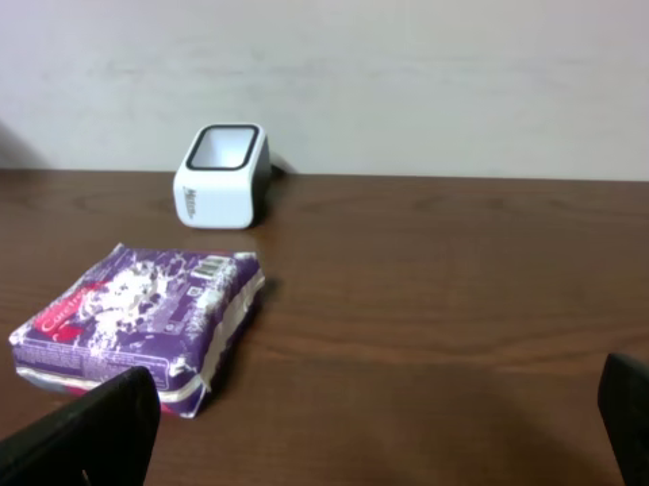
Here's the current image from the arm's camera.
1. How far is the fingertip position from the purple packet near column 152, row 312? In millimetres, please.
about 233 millimetres
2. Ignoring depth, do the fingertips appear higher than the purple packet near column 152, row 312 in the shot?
no
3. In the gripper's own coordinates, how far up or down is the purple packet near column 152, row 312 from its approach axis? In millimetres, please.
88 millimetres down
